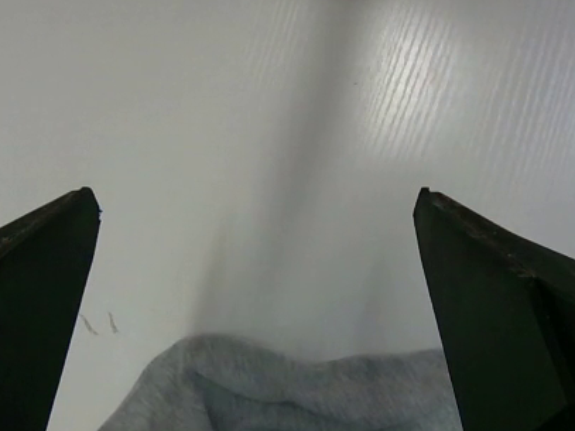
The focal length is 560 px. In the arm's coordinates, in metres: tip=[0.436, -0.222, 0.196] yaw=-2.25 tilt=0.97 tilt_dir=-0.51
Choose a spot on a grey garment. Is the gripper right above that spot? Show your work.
Grey garment: pixel (219, 406)
Where the gripper would land: (341, 190)
Gap right in the picture ≈ -0.073 m
Gap up in the picture ≈ -0.127 m
Picture right, in the arm's axes = (cos(yaw), sin(yaw)) = (cos(-2.25), sin(-2.25)) = (-0.628, -0.778)
Picture up, in the arm's axes = (-sin(yaw), cos(yaw)) = (0.778, -0.628)
Move = gap right · picture right + gap up · picture up = -0.073 · (-0.628, -0.778) + (-0.127) · (0.778, -0.628) = (-0.053, 0.137) m
Target = tip + move = (0.436, -0.222) + (-0.053, 0.137) = (0.383, -0.085) m
Length of the move = √((-0.053)² + 0.137²) = 0.147 m
Lined up (within 0.02 m)? 0.147 ≥ 0.02, so no
